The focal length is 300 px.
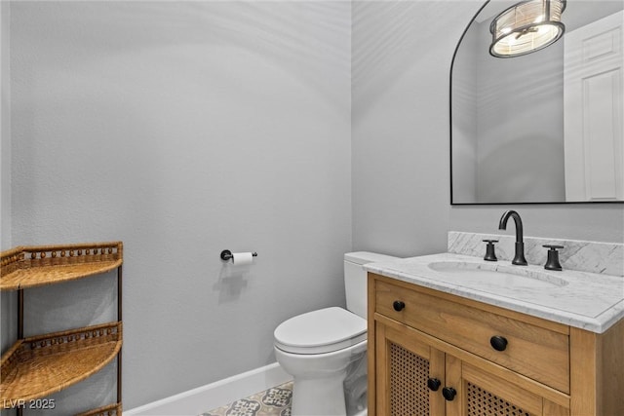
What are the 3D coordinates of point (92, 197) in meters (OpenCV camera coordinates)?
(-0.99, -0.05, 1.36)

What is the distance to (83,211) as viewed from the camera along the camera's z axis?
1348 mm

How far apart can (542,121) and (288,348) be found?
4.72 feet

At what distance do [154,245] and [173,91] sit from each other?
30.8 inches

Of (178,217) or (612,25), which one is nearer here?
(612,25)

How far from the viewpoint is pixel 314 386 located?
1.44 metres

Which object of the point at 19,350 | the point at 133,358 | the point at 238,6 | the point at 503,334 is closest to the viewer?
the point at 503,334

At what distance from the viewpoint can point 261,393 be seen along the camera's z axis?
178 cm

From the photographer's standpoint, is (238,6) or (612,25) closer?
(612,25)

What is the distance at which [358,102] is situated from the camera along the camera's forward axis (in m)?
2.10

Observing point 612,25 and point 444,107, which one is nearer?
point 612,25

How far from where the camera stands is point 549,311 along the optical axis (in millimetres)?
698

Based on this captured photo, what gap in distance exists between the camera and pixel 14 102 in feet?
4.02

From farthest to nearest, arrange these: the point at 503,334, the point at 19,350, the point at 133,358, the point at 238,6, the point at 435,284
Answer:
1. the point at 238,6
2. the point at 133,358
3. the point at 19,350
4. the point at 435,284
5. the point at 503,334

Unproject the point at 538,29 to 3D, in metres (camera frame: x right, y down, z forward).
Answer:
(0.92, -0.73, 1.24)

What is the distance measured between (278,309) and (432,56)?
1.69m

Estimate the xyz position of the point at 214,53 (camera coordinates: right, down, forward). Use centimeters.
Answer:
(-53, -84, 165)

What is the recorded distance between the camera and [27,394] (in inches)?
39.5

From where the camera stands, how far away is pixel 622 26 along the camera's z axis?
1.05 m

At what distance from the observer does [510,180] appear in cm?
133

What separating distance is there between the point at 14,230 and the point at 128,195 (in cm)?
42

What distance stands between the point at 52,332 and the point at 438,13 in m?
2.38

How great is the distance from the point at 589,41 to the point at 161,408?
2419 millimetres
